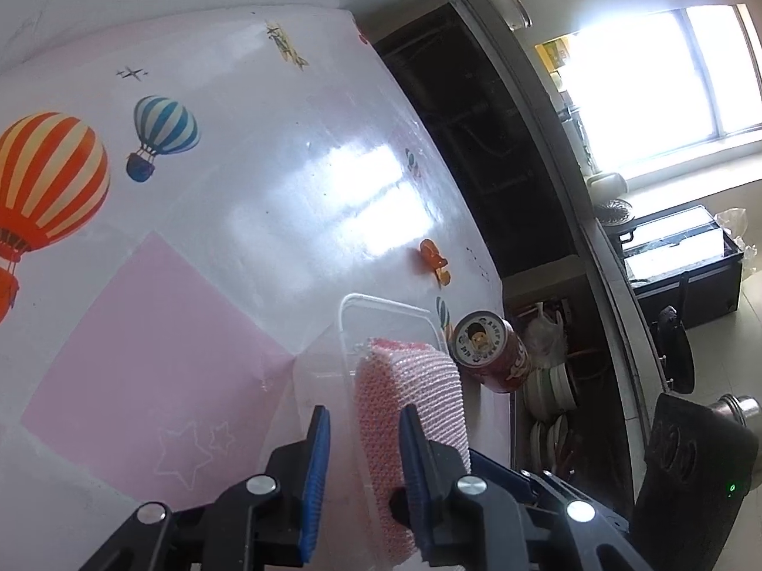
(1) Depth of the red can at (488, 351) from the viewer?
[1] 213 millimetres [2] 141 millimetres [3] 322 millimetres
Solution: 3
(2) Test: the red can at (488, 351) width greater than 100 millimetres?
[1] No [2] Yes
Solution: 1
